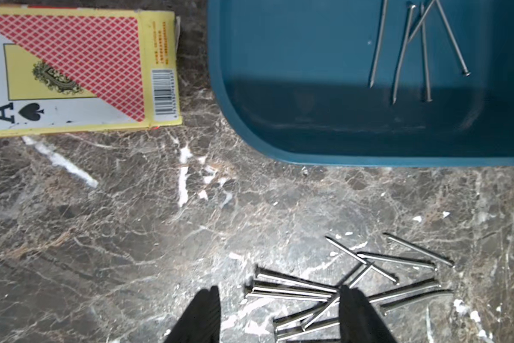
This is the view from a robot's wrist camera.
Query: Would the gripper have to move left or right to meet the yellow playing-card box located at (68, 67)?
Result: left
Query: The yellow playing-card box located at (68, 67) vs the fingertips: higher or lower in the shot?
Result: higher
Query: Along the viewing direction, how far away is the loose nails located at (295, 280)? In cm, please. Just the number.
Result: 22.1
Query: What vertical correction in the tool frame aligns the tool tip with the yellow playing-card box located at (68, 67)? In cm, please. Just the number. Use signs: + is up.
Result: +4.8
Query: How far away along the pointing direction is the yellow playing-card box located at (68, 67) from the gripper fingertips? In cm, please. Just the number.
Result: 10.0
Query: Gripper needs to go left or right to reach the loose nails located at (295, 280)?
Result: right
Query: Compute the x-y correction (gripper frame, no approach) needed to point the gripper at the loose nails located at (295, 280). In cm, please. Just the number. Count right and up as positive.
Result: +1.1, -10.2
